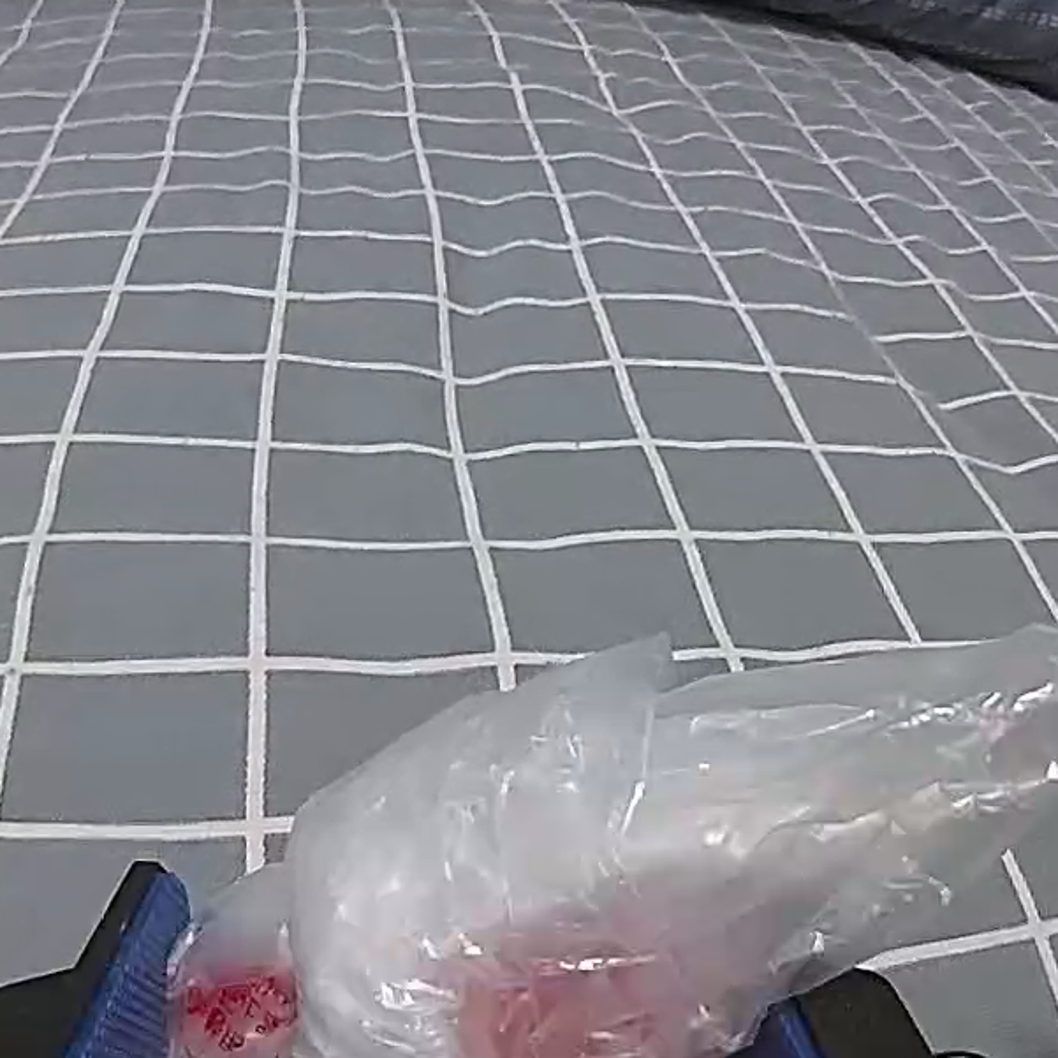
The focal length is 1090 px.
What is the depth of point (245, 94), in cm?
42.8
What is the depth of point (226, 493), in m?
0.250
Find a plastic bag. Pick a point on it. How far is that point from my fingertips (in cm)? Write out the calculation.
Where the fingertips would meet: pixel (431, 909), depth ≈ 13.1 cm
Plastic bag: pixel (458, 1028), depth ≈ 7.7 cm
Ahead = object depth - fingertip depth = 7.7 - 13.1 = -5.4 cm
Right of the fingertips ≈ 0.2 cm
Down from the fingertips ≈ -0.5 cm
Distance = √(ahead² + right² + down²) = √((-5.4)² + 0.2² + (-0.5)²) = 5.4 cm
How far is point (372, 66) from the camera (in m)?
0.461
